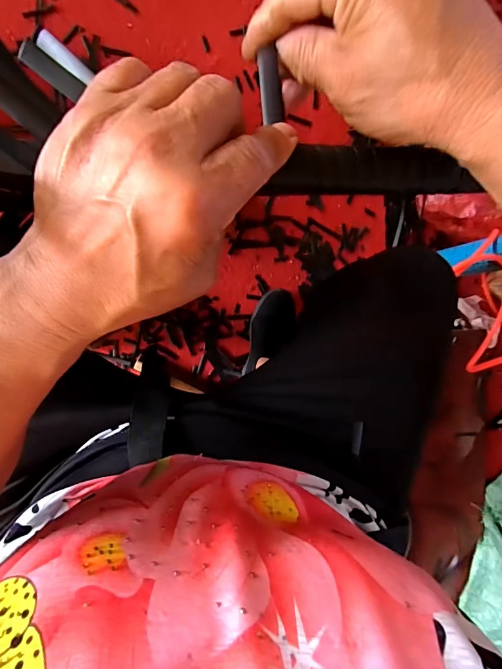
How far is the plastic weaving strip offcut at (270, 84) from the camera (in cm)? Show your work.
Endpoints: (266, 45), (274, 124)
Physical size ≈ 3.7 cm
Apparent size = √((274 - 266)² + (124 - 45)²) = 79 px
Focal length ≈ 390 px
Distance = focal length · physical size / apparent size = 390 · 3.7 / 79 = 18.3 cm
